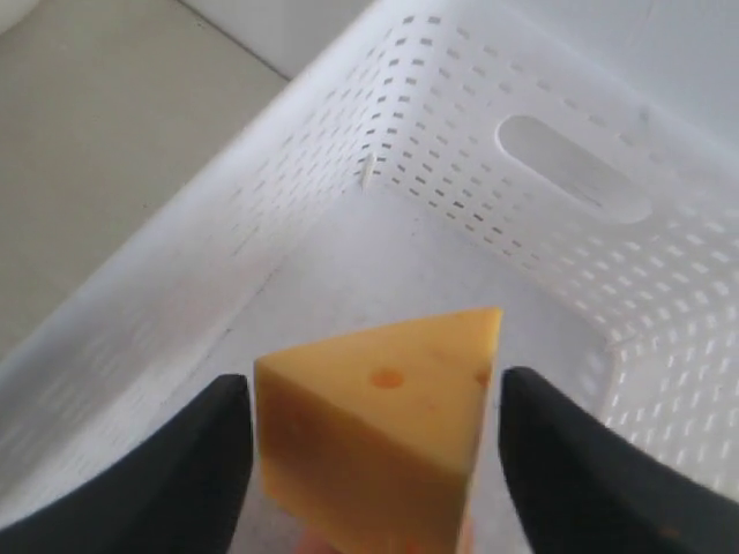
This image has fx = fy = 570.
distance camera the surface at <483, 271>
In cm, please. ~22 centimeters
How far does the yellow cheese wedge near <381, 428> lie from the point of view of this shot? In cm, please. ~10 centimeters
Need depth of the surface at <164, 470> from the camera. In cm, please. ~8 centimeters
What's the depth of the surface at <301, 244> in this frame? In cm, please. ~21 centimeters
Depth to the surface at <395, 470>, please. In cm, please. ~10 centimeters
